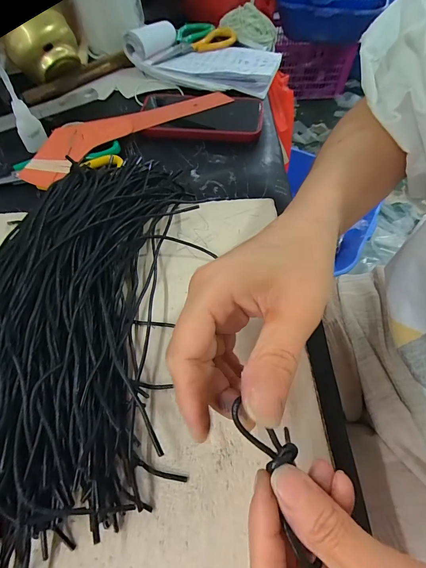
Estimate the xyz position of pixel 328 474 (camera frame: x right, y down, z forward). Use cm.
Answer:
(5.2, 8.7, 13.8)

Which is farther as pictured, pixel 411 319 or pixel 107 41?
pixel 107 41

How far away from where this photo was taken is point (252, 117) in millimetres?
411

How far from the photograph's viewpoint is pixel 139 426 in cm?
20.1

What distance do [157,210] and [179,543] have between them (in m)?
0.244

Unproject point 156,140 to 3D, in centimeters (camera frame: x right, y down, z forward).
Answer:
(-7.5, -18.8, 39.7)

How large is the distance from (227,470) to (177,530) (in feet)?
0.138

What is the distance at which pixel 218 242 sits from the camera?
11.06 inches

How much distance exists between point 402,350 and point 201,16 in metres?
1.781

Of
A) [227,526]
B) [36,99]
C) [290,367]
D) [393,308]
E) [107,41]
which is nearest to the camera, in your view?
[290,367]

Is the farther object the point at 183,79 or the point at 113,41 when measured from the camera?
the point at 113,41

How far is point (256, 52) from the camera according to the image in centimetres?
51.6

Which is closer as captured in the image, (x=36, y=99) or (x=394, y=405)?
(x=394, y=405)

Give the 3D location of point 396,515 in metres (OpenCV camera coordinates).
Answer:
(0.158, 0.199, 0.261)

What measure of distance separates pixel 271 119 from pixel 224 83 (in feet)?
0.309

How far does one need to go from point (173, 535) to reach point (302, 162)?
1348mm

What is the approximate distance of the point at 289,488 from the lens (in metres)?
0.132

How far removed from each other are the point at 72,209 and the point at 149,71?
340 mm

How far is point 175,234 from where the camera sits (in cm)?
28.6

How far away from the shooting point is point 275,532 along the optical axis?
122 millimetres

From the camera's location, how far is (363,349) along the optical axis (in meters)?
0.322

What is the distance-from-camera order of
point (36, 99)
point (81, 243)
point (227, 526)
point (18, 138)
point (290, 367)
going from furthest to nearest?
1. point (36, 99)
2. point (18, 138)
3. point (81, 243)
4. point (227, 526)
5. point (290, 367)

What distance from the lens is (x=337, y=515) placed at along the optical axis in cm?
12.3
